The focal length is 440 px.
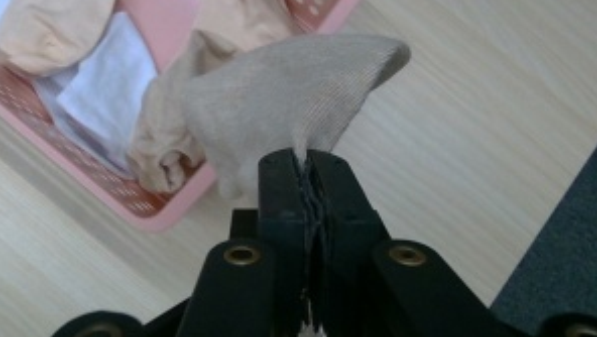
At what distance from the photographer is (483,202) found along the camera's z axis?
1.200 ft

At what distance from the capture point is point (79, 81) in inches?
11.56

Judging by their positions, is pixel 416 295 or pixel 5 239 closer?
pixel 416 295

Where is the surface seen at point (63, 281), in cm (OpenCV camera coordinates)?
(-17.4, 8.4, 31.2)

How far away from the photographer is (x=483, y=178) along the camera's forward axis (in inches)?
14.49

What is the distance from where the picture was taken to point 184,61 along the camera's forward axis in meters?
0.279

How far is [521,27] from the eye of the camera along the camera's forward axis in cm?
38.8

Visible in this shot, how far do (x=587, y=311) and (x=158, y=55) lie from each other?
45.48 inches

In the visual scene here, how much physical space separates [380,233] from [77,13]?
320 mm

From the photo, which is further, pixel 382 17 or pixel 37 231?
pixel 382 17

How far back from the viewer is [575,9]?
0.397m

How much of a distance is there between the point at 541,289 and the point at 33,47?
113.3cm

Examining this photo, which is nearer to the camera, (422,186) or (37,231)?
(37,231)

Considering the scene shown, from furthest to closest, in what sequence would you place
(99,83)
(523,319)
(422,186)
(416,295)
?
1. (523,319)
2. (422,186)
3. (99,83)
4. (416,295)

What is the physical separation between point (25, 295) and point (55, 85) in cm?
15.8

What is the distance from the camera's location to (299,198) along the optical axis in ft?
0.280

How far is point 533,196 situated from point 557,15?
0.160m

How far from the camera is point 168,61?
13.34 inches

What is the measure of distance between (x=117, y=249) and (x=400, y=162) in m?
0.229

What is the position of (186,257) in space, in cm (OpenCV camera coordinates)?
(-8.5, 6.7, 32.6)

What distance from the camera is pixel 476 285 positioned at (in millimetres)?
358

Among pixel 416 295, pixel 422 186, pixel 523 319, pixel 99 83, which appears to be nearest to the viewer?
pixel 416 295

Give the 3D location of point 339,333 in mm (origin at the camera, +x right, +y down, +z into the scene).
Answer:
(7, 31, 83)
